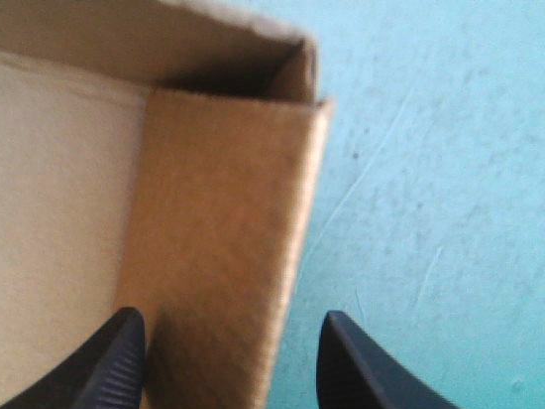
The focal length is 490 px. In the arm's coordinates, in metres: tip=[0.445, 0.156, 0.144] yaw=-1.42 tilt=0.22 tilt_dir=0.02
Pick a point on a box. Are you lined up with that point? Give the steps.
Box: at (114, 154)
Spot straight below the gripper: (232, 344)
Gap right in the image ≈ -0.040 m
Gap up in the image ≈ 0.044 m
Image right, in the arm's axes = (cos(yaw), sin(yaw)) = (cos(-1.42), sin(-1.42)) = (0.150, -0.989)
Image up, in the arm's axes = (-sin(yaw), cos(yaw)) = (0.989, 0.150)
Move = gap right · image right + gap up · image up = -0.040 · (0.150, -0.989) + 0.044 · (0.989, 0.150) = (0.038, 0.046) m
Target = tip + move = (0.445, 0.156) + (0.038, 0.046) = (0.483, 0.202) m
Distance to move = √(0.038² + 0.046²) = 0.060 m
Lined up (within 0.02 m)? 0.060 ≥ 0.02, so no
